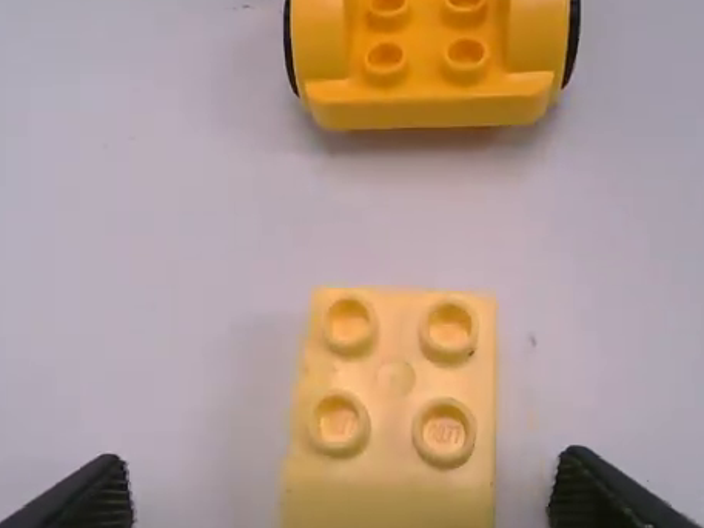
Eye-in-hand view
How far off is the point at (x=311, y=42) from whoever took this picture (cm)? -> 12 cm
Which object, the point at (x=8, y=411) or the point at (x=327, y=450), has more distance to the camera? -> The point at (x=8, y=411)
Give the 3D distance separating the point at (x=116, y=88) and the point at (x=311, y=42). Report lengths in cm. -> 7 cm
